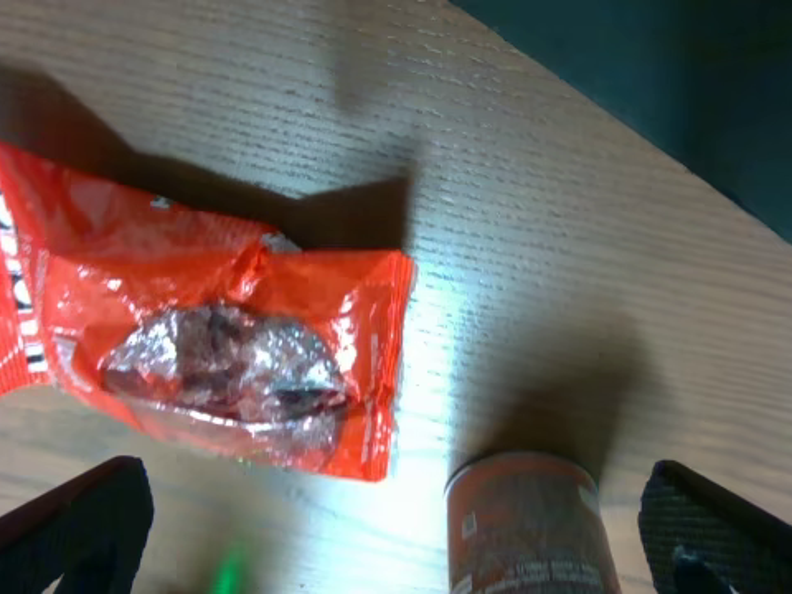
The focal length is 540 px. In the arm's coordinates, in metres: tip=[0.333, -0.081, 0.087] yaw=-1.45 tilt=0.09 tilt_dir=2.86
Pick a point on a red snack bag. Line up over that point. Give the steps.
Red snack bag: at (111, 294)
Spot straight below the gripper: (397, 295)
Gap right in the picture ≈ -0.082 m
Gap up in the picture ≈ 0.000 m
Picture right, in the arm's axes = (cos(yaw), sin(yaw)) = (cos(-1.45), sin(-1.45)) = (0.121, -0.993)
Picture up, in the arm's axes = (-sin(yaw), cos(yaw)) = (0.993, 0.121)
Move = gap right × picture right + gap up × picture up = -0.082 × (0.121, -0.993) + 0.000 × (0.993, 0.121) = (-0.010, 0.081) m
New position = tip + move = (0.333, -0.081) + (-0.010, 0.081) = (0.323, 0.000) m
Distance to move = √((-0.010)² + 0.081²) = 0.082 m
Lined up already (within 0.02 m)? 0.082 ≥ 0.02, so no
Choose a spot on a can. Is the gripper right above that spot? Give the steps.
Can: at (528, 537)
Spot straight below the gripper: (397, 295)
Gap right in the picture ≈ 0.050 m
Gap up in the picture ≈ -0.095 m
Picture right, in the arm's axes = (cos(yaw), sin(yaw)) = (cos(-1.45), sin(-1.45)) = (0.121, -0.993)
Picture up, in the arm's axes = (-sin(yaw), cos(yaw)) = (0.993, 0.121)
Move = gap right × picture right + gap up × picture up = 0.050 × (0.121, -0.993) + (-0.095) × (0.993, 0.121) = (-0.088, -0.061) m
New position = tip + move = (0.333, -0.081) + (-0.088, -0.061) = (0.245, -0.142) m
Distance to move = √((-0.088)² + (-0.061)²) = 0.107 m
Lined up (within 0.02 m)? 0.107 ≥ 0.02, so no
